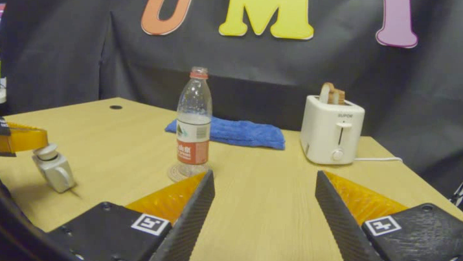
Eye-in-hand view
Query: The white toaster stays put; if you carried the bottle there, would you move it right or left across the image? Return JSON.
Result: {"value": "right"}
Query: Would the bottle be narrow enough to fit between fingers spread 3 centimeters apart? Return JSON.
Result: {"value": false}
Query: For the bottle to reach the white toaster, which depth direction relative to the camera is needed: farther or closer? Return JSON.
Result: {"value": "farther"}
